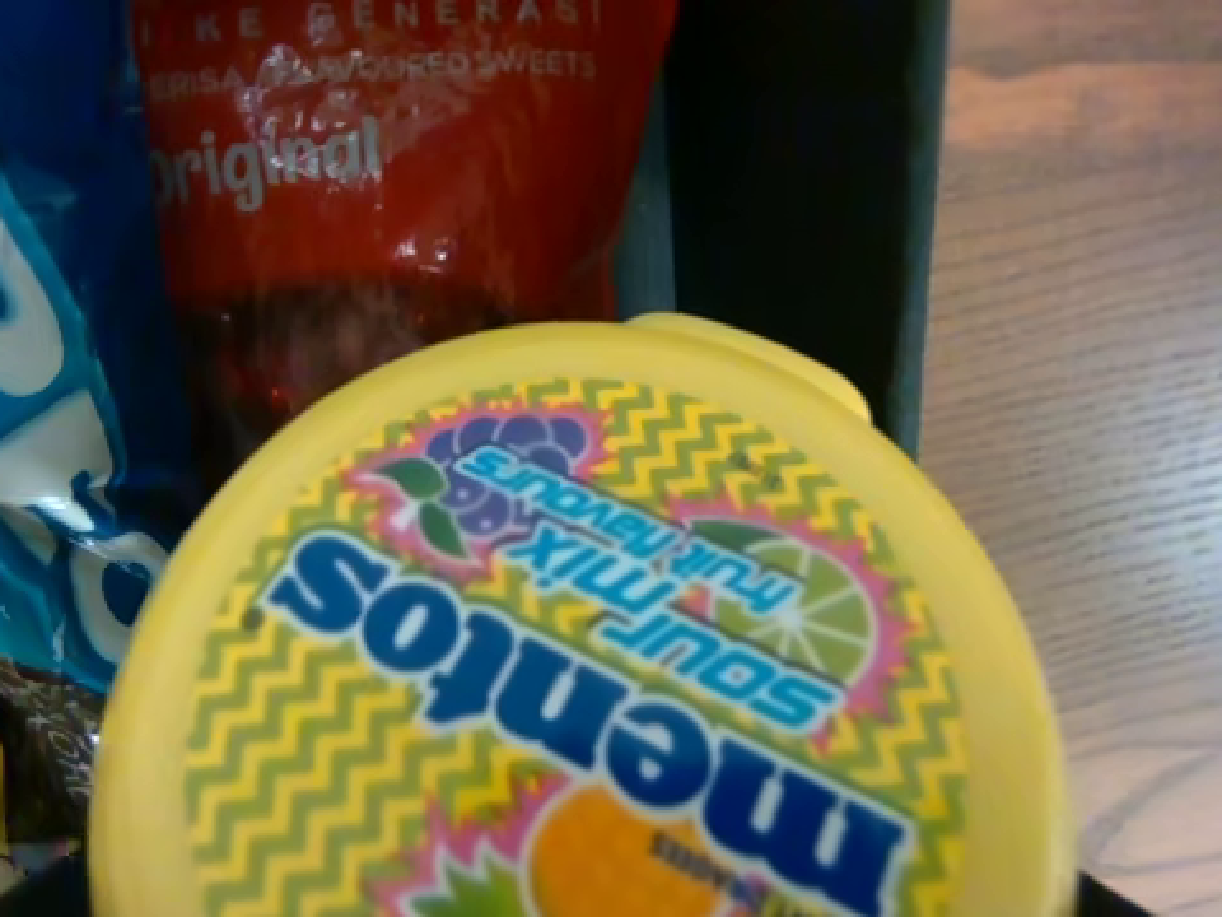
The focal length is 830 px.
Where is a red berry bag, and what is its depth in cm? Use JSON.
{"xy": [395, 138], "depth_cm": 9.5}
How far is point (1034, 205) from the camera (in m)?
0.162
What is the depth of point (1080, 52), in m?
0.151
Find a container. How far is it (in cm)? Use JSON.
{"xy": [584, 650], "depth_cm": 6.2}
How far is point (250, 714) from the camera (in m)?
0.061
